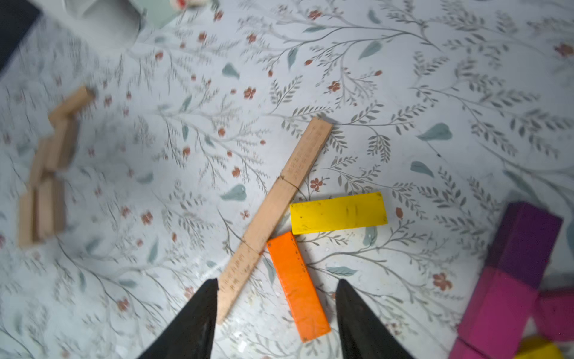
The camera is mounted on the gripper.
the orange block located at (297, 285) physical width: 0.029 m.
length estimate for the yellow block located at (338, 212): 0.091 m.
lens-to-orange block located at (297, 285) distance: 0.194 m.
